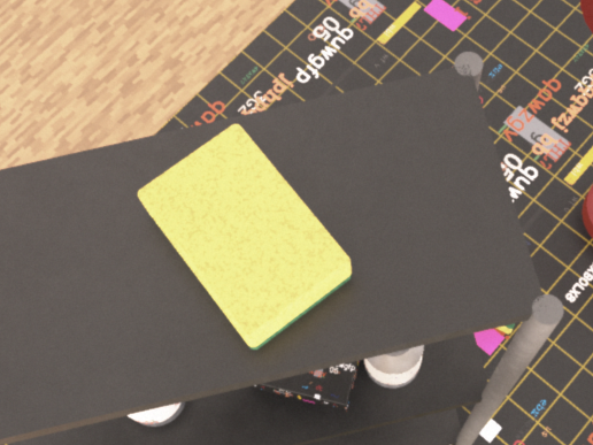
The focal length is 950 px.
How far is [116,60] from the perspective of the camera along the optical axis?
228.0cm

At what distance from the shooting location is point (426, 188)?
1.780 feet

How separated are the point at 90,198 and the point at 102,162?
0.91 inches

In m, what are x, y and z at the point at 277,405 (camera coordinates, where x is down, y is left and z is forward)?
(0.150, 0.015, 0.781)

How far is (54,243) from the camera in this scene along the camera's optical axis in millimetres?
550

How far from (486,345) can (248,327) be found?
633mm

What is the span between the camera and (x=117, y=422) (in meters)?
0.787

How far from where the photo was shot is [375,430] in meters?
1.036

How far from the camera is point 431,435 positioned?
1029 mm

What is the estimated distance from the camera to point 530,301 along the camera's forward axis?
20.25 inches

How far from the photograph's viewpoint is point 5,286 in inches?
21.37

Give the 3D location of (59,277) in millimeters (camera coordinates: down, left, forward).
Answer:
(31, 134, 542)

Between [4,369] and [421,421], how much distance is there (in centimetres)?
60.4

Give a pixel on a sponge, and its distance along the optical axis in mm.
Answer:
(246, 236), 512 mm
